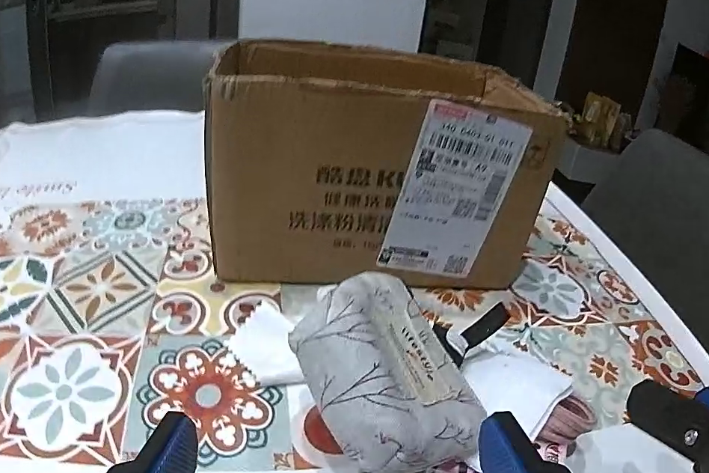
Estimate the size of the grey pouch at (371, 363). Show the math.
Physical size: about 8.9 cm
Edge pixels: (325, 291), (437, 466)
Apparent size = sqrt((437 - 325)^2 + (466 - 291)^2) = 208 px
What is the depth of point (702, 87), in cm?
206.7
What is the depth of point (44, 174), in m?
0.459
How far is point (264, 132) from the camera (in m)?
0.258
